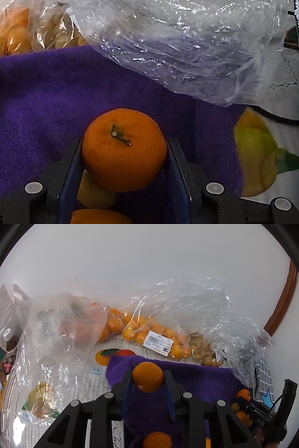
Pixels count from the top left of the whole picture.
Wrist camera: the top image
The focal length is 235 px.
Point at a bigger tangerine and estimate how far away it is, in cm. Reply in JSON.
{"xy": [124, 154], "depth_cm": 9.8}
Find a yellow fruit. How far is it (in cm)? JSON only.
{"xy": [95, 192], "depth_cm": 11.2}
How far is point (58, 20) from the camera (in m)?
0.215
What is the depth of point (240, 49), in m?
0.133
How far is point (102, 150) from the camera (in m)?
0.099
